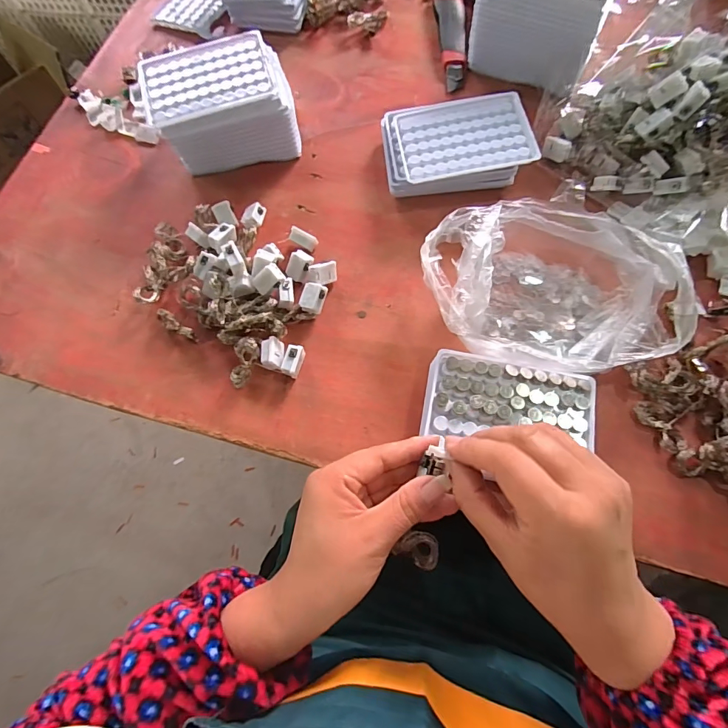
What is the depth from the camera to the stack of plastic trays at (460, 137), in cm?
43.1
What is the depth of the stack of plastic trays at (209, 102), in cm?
44.5
